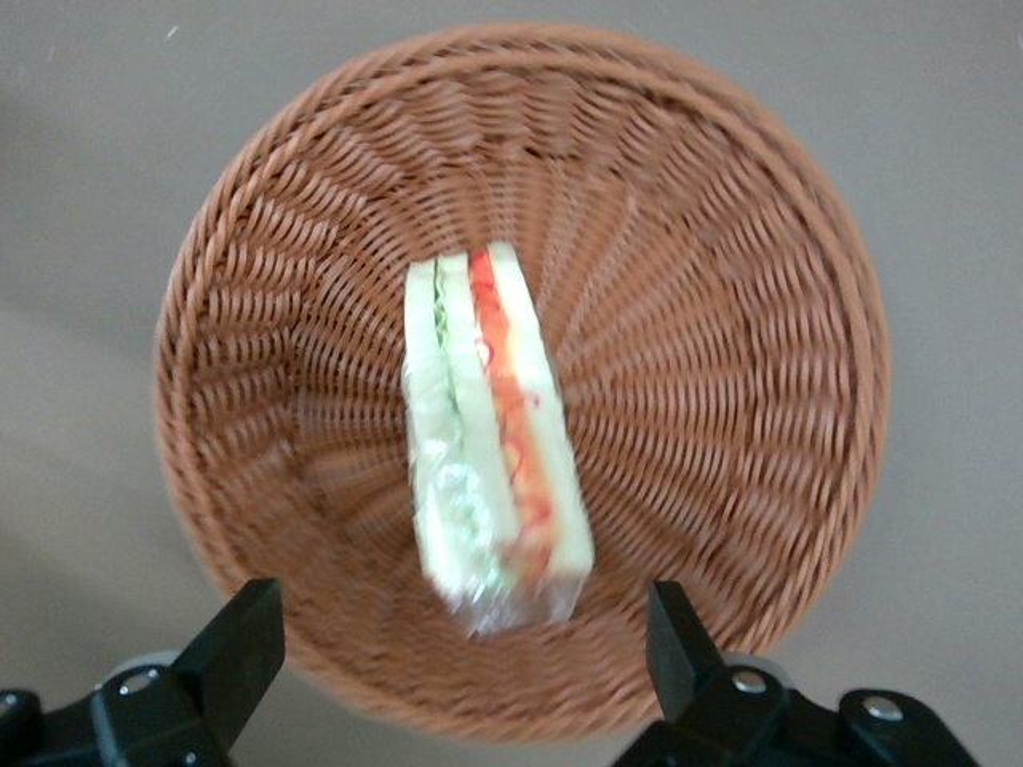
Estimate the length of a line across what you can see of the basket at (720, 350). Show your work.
True size ≈ 29.5 cm
Endpoints: (155, 382), (887, 382)
Apparent size = 887 - 155 = 732 px
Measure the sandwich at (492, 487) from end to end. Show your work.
True size ≈ 15.9 cm
Endpoints: (439, 255), (523, 623)
Apparent size = √((523 - 439)² + (623 - 255)²) = 377 px
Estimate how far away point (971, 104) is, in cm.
27.8
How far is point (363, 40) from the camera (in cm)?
27.8
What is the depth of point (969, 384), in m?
0.296
